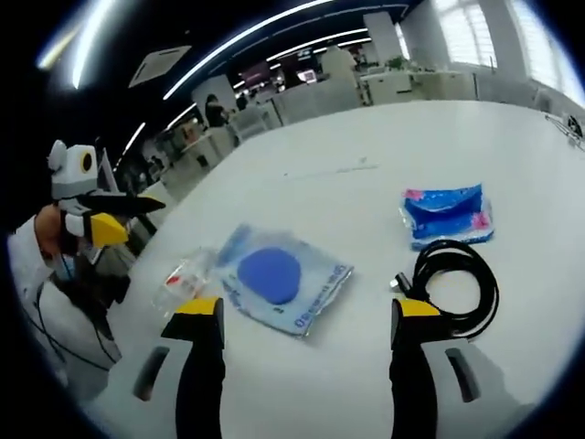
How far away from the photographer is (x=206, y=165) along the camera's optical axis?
14.574ft

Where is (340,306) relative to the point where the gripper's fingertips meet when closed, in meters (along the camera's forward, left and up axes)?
(0.067, -0.030, -0.048)

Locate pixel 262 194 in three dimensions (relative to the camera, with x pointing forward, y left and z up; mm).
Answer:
(460, 97, 47)

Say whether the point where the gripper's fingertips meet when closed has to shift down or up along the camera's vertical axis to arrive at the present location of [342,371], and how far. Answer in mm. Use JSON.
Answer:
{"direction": "down", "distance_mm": 97}

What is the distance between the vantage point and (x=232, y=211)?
0.450 m

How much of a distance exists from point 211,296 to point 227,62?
5448 mm

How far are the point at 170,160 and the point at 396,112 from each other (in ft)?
18.680

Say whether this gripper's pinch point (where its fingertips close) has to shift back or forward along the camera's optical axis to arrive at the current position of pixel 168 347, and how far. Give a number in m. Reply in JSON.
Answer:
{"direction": "back", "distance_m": 0.077}

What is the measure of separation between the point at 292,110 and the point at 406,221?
43.30 inches

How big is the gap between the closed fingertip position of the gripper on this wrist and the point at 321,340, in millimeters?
90

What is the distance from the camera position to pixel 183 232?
0.478 m

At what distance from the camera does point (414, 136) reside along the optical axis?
0.425m

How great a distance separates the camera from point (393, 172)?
0.343 m

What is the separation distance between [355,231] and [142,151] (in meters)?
5.741

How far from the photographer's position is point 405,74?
6.913 feet

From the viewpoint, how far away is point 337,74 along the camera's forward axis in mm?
2050

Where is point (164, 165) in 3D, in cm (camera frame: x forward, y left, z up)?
(424.5, 383.2, 135.5)

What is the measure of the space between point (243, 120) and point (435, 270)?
126.48 inches

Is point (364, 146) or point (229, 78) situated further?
point (229, 78)

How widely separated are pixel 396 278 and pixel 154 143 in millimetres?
5986

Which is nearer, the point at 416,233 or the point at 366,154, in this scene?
the point at 416,233

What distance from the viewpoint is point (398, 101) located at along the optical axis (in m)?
2.326

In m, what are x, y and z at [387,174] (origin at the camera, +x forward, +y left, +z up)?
(0.346, -0.163, 0.077)

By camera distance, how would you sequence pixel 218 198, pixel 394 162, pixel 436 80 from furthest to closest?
pixel 436 80 → pixel 218 198 → pixel 394 162

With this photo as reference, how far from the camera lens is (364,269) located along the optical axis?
221 millimetres

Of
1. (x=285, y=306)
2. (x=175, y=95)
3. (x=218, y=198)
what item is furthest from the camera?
(x=175, y=95)

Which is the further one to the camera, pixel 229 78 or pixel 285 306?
pixel 229 78
